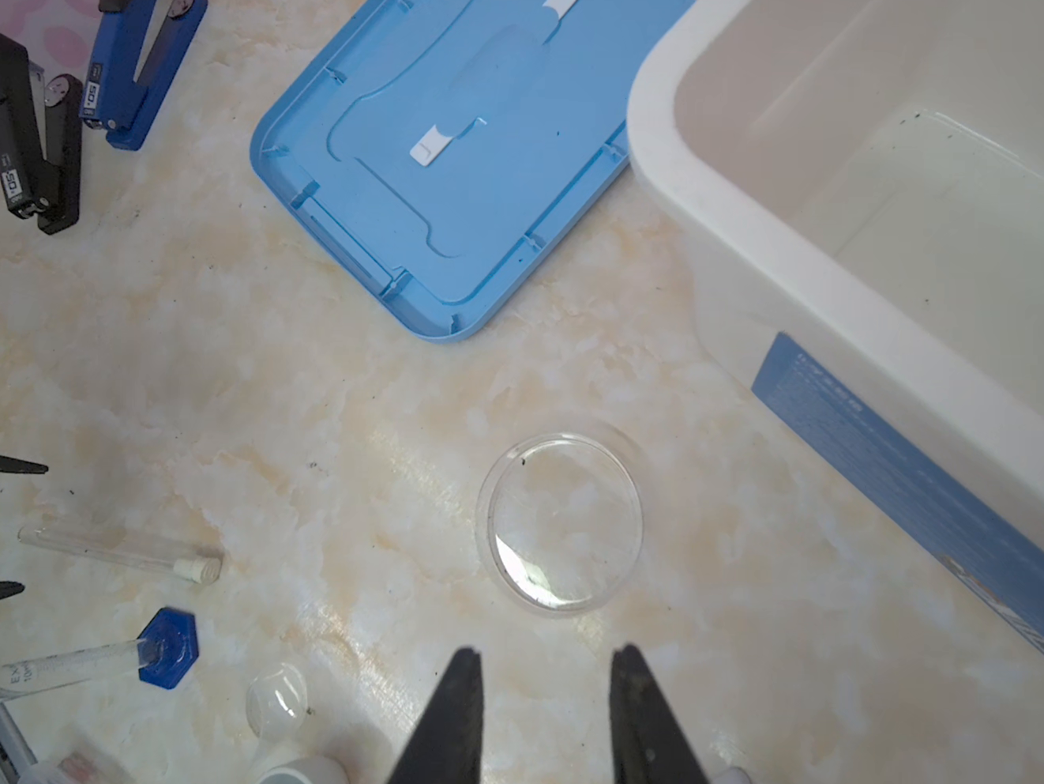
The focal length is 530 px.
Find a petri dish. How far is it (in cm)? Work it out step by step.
Pixel: (557, 506)
Endpoints: (477, 523), (643, 523)
Apparent size = 643 - 477 = 166 px
Actual size ≈ 9.3 cm
Distance from the camera = focal length × actual size / apparent size = 530 × 9.3 / 166 = 29.7 cm
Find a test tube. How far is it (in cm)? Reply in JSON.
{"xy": [137, 549], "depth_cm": 35.0}
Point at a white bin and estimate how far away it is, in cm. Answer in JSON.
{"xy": [968, 108], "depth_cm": 28.9}
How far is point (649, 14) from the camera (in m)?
0.361
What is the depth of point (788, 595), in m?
0.263
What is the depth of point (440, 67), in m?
0.389
